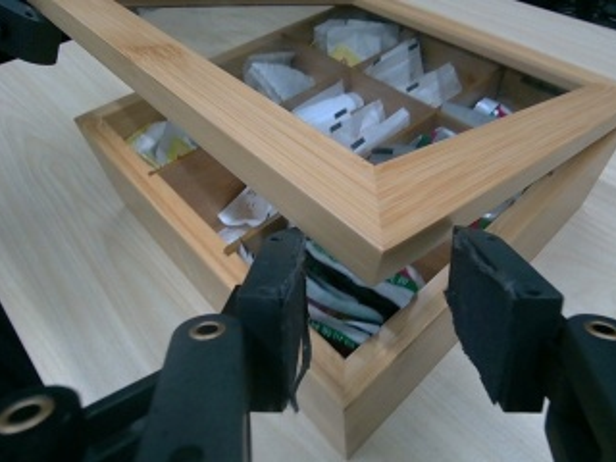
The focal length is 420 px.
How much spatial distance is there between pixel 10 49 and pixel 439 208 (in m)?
0.205

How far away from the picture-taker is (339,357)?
143mm

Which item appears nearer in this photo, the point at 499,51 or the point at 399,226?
the point at 399,226

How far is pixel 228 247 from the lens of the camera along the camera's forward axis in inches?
7.01

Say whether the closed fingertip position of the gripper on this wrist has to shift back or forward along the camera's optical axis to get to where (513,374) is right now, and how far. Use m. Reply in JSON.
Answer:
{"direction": "back", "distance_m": 0.039}

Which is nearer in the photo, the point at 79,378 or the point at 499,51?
the point at 79,378

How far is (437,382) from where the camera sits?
208mm

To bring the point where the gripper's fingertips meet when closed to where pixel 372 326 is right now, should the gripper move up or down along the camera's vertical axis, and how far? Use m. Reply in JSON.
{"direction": "down", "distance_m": 0.028}

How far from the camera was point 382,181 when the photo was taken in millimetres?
118

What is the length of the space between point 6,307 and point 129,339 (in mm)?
85

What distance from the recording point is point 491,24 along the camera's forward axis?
1.506ft

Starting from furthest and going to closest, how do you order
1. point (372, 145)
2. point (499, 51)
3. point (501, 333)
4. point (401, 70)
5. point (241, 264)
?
point (401, 70) → point (499, 51) → point (372, 145) → point (241, 264) → point (501, 333)

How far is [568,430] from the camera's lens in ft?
0.209

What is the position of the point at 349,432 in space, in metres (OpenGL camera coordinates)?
(0.016, -0.077, -0.158)

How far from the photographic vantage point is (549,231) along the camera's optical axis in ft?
0.769

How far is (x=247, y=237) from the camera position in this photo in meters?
0.180

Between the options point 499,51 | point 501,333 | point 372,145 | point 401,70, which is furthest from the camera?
point 401,70

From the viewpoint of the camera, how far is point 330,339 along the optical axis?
150 millimetres

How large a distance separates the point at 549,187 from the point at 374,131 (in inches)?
3.61

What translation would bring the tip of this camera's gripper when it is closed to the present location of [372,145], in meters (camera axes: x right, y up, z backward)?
(0.016, 0.051, -0.104)

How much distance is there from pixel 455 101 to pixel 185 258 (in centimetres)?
17.4

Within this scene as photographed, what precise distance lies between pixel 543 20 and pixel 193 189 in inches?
18.04

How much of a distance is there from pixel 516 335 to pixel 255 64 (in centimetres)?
23.3

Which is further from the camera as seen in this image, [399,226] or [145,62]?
[145,62]

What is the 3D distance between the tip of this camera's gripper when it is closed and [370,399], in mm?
67

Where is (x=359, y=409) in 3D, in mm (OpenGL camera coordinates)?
(18, -63, -147)

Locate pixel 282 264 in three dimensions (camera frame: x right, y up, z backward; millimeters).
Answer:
(-5, -7, -83)
